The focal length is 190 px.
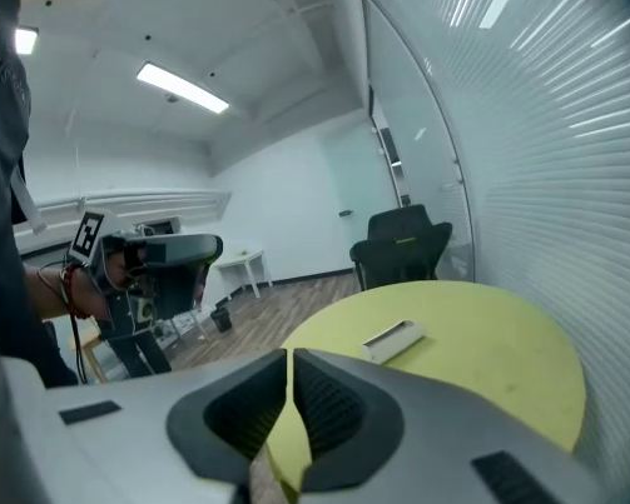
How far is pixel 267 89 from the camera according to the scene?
2.64m

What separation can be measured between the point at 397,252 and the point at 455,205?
1.409 ft

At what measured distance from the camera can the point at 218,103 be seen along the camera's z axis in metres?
1.86

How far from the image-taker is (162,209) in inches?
91.37

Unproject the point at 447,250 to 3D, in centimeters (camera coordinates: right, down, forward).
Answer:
(94.2, -1.1, 123.1)

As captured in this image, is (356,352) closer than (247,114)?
Yes

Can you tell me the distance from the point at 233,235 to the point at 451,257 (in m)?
3.54

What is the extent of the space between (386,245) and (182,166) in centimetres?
357.9

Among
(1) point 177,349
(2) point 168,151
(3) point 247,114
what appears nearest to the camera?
(1) point 177,349

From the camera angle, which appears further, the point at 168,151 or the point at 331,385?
the point at 168,151

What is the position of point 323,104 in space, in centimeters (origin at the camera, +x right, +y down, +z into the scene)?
(21.5, -241.5, 266.8)

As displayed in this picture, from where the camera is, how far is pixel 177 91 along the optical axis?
1.34 m

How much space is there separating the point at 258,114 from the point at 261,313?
3467 millimetres

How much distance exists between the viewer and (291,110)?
9.191 feet

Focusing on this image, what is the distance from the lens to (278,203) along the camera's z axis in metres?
3.22

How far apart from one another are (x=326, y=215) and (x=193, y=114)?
287.5 centimetres

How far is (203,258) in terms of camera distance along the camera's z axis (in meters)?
0.18

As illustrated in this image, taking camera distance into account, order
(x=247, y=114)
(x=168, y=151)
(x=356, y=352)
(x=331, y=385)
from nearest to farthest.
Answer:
(x=331, y=385) < (x=356, y=352) < (x=168, y=151) < (x=247, y=114)

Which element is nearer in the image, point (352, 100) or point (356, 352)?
point (356, 352)

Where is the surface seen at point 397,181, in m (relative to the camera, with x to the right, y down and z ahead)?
(1.297, -1.076, 2.784)

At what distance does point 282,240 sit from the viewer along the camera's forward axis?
3.37 metres

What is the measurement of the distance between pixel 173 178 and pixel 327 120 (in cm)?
274.3

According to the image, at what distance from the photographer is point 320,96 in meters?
2.65
